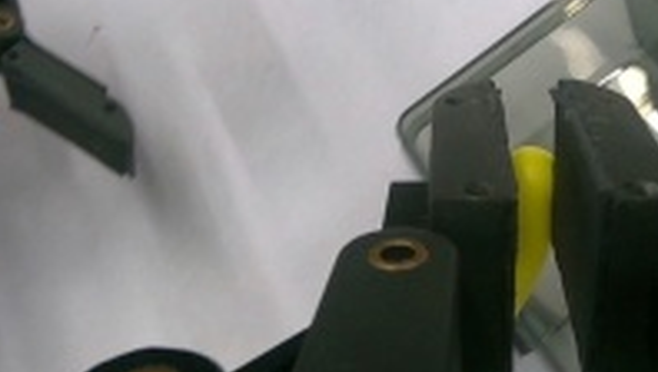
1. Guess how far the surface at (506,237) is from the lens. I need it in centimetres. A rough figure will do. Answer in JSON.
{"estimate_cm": 8}
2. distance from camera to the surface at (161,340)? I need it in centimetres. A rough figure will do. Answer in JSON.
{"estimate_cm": 24}
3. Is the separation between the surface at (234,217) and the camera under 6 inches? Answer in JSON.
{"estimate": false}
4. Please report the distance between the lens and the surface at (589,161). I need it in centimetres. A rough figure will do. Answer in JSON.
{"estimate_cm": 8}
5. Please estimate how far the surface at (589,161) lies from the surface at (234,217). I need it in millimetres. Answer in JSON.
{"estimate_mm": 168}
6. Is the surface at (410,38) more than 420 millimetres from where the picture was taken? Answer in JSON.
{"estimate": false}
